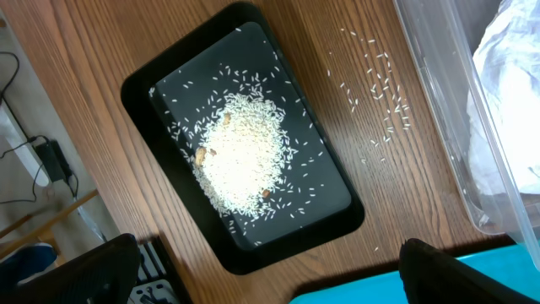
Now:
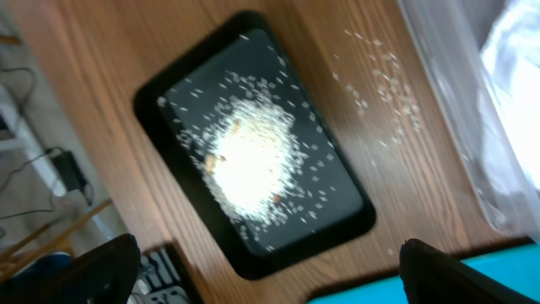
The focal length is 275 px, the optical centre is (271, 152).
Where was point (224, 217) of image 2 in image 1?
[212, 211]
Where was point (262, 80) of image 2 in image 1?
[256, 74]
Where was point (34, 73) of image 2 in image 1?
[18, 57]
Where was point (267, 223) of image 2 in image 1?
[256, 218]
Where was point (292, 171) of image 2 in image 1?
[282, 167]
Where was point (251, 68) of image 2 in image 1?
[245, 62]
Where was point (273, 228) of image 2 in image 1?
[262, 223]
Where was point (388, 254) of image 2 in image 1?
[374, 250]
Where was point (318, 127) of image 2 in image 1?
[310, 124]
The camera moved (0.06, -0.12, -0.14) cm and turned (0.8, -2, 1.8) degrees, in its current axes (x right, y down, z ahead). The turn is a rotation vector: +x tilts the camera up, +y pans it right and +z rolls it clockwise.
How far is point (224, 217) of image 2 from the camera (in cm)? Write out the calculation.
Same point in image 1: (212, 211)
Lens distortion: small
With the camera's turn undone = (212, 211) rotated by (-0.8, 2, -1.8) degrees = (224, 216)
Parallax in y = 216 - 217 = -1 px, too small to triangulate
Depth by eye ≈ 36.8 cm
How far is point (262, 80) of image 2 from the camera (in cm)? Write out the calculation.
Same point in image 1: (256, 74)
Lens distortion: small
With the camera's turn undone = (256, 74) rotated by (-0.8, 2, -1.8) degrees = (263, 79)
Parallax in x = 263 - 262 = 1 px, too small to triangulate
Depth by eye ≈ 32.1 cm
